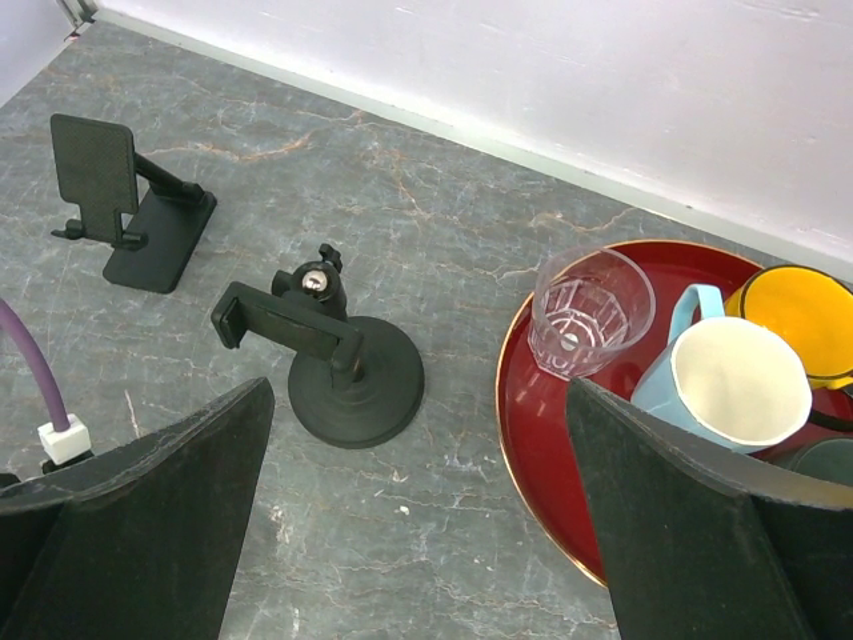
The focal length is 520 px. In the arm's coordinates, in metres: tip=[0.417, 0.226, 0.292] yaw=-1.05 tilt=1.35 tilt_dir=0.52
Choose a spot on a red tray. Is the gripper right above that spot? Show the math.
Red tray: pixel (528, 396)
Spot straight below the gripper: (426, 516)
Offset right in the image ~ 0.084 m
Offset up in the image ~ 0.091 m
Image right, in the arm's axes = (cos(yaw), sin(yaw)) = (cos(-1.05), sin(-1.05)) = (0.498, -0.867)
Image up, in the arm's axes = (-sin(yaw), cos(yaw)) = (0.867, 0.498)
Move = offset right * image right + offset up * image up = 0.084 * (0.498, -0.867) + 0.091 * (0.867, 0.498) = (0.121, -0.028) m
New position = tip + move = (0.417, 0.226) + (0.121, -0.028) = (0.538, 0.198) m
Length of the move = sqrt(0.121**2 + (-0.028)**2) = 0.124 m
Lined up (within 0.02 m)? 0.124 >= 0.02, so no
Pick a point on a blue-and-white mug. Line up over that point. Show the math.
Blue-and-white mug: pixel (727, 380)
Spot straight below the gripper: (426, 516)
Offset right in the image ~ 0.186 m
Offset up in the image ~ 0.061 m
Image right, in the arm's axes = (cos(yaw), sin(yaw)) = (cos(-1.05), sin(-1.05)) = (0.498, -0.867)
Image up, in the arm's axes = (-sin(yaw), cos(yaw)) = (0.867, 0.498)
Move = offset right * image right + offset up * image up = 0.186 * (0.498, -0.867) + 0.061 * (0.867, 0.498) = (0.146, -0.131) m
New position = tip + move = (0.417, 0.226) + (0.146, -0.131) = (0.563, 0.095) m
Length of the move = sqrt(0.146**2 + (-0.131)**2) = 0.196 m
Lined up to begin with (within 0.02 m)? 0.196 >= 0.02, so no
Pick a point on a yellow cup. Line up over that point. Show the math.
Yellow cup: pixel (801, 303)
Spot straight below the gripper: (426, 516)
Offset right in the image ~ 0.280 m
Offset up in the image ~ 0.134 m
Image right, in the arm's axes = (cos(yaw), sin(yaw)) = (cos(-1.05), sin(-1.05)) = (0.498, -0.867)
Image up, in the arm's axes = (-sin(yaw), cos(yaw)) = (0.867, 0.498)
Move = offset right * image right + offset up * image up = 0.280 * (0.498, -0.867) + 0.134 * (0.867, 0.498) = (0.256, -0.176) m
New position = tip + move = (0.417, 0.226) + (0.256, -0.176) = (0.673, 0.050) m
Length of the move = sqrt(0.256**2 + (-0.176)**2) = 0.311 m
Lined up to begin with (within 0.02 m)? 0.311 >= 0.02, so no
